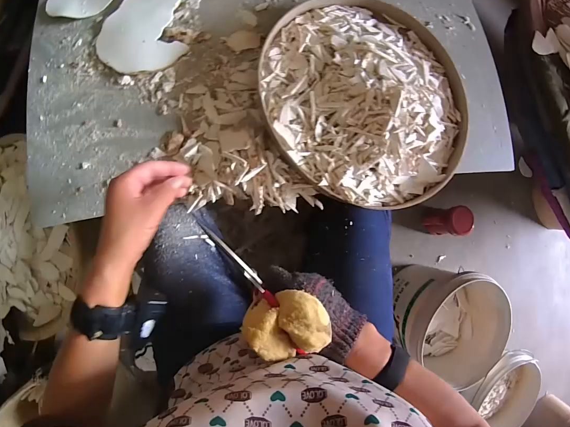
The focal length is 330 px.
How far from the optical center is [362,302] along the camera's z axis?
1.471ft

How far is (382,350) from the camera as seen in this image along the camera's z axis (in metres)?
0.317

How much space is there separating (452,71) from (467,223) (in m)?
0.520

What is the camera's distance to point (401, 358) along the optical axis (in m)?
0.312

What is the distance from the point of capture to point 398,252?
975 millimetres

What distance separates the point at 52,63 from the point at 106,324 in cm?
44.7

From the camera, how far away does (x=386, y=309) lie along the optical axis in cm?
46.3

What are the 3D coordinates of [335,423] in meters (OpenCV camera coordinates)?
(0.042, 0.146, 0.194)

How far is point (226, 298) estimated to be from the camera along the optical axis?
46.1 cm

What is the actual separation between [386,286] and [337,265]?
0.277 feet

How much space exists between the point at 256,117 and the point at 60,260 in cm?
61.5

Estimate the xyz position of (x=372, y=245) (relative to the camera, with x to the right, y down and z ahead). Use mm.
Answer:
(129, 45, 462)

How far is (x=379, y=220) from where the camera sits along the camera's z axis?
0.482 metres

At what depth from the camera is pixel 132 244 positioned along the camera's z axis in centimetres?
27.9

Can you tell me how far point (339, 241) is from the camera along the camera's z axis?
0.475m

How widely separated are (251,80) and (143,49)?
16.9 centimetres

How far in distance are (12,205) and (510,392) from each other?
150.8 centimetres

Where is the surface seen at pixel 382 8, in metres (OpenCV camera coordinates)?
(0.157, -0.305, 0.400)
